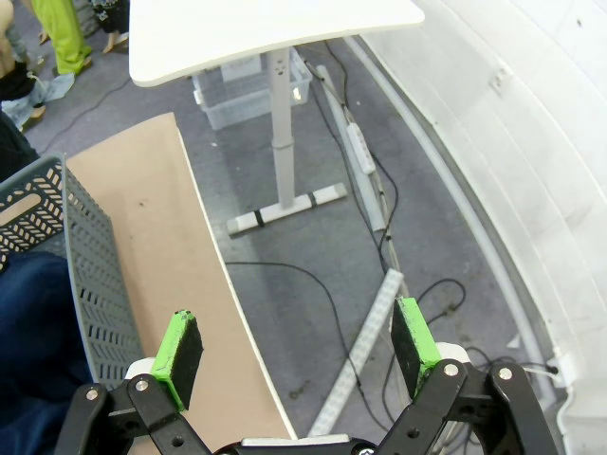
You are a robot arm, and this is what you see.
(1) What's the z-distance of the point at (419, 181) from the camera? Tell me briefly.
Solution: It's about 144 cm away.
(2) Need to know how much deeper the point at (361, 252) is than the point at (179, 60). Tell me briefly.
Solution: My estimate is 81 cm.
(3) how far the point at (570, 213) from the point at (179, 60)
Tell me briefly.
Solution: Somewhere around 114 cm.
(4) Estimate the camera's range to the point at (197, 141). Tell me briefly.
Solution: It's about 153 cm away.
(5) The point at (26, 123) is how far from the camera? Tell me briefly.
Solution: Approximately 163 cm.
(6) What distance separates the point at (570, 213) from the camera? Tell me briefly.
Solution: 86 cm, roughly.
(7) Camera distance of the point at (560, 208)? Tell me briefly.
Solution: The camera is 90 cm from the point at (560, 208).
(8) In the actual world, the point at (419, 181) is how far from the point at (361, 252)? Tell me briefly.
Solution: 43 cm or so.
